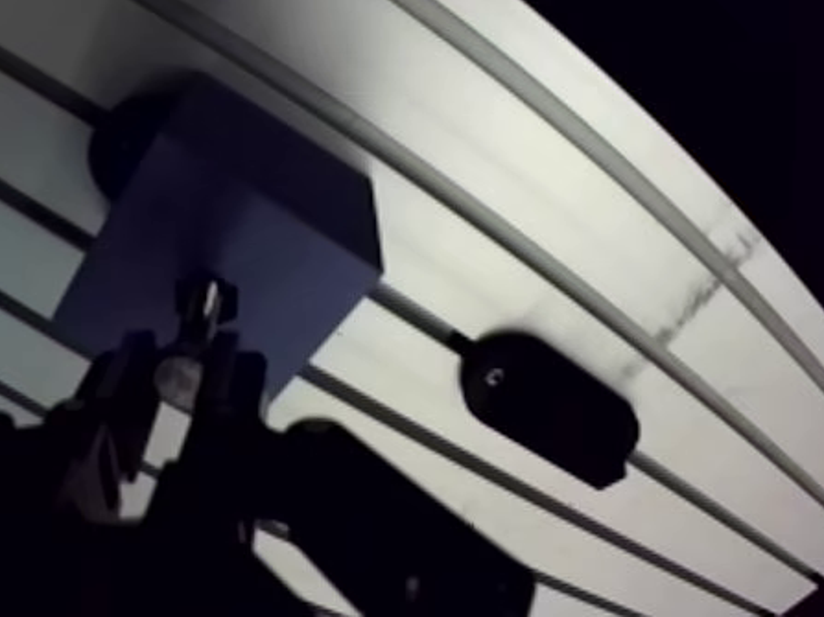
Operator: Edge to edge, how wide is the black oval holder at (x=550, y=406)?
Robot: 4.4 centimetres
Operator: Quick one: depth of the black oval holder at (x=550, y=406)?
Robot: 29.3 centimetres
